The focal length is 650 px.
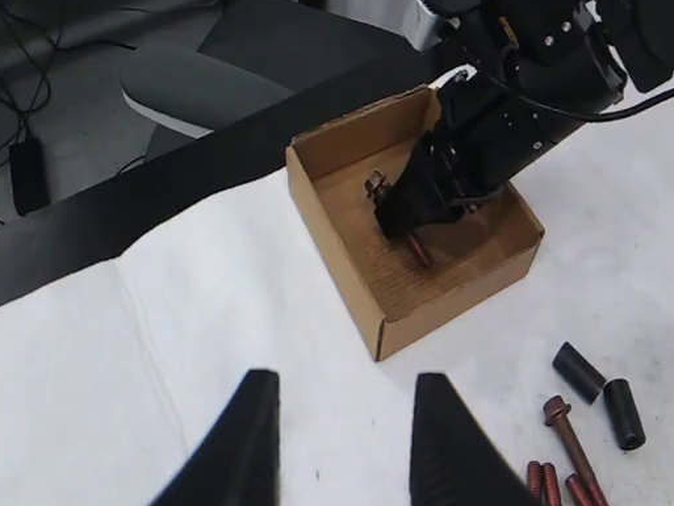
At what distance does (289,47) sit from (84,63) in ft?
2.539

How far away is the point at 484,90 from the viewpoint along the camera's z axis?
1.185ft

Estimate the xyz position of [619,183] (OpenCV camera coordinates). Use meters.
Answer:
(0.242, -0.060, 0.556)

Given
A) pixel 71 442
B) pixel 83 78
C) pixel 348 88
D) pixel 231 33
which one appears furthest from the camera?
pixel 83 78

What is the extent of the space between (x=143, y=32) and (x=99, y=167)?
0.495 metres

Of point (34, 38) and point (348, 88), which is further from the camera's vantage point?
point (34, 38)

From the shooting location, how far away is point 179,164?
52.8 cm

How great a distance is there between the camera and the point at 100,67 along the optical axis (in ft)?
5.259

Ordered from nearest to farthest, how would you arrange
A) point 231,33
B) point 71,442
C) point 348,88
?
point 71,442, point 348,88, point 231,33

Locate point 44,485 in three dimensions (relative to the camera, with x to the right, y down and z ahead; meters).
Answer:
(-0.163, 0.129, 0.371)

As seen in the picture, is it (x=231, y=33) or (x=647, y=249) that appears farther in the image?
(x=231, y=33)

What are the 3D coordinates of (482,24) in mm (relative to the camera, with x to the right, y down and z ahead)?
(76, -119, 334)

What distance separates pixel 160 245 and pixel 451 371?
22.7 centimetres

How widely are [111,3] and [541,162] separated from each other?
1562 mm

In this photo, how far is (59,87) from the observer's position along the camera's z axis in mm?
1548

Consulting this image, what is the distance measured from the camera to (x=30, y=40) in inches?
64.61

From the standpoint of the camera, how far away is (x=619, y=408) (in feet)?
1.367

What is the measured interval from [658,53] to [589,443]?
0.798 feet

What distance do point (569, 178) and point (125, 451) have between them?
40.5 centimetres

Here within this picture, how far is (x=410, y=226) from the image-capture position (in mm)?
460

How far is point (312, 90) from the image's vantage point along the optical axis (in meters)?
0.598

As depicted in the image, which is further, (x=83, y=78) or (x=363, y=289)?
(x=83, y=78)

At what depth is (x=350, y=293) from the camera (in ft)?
1.444
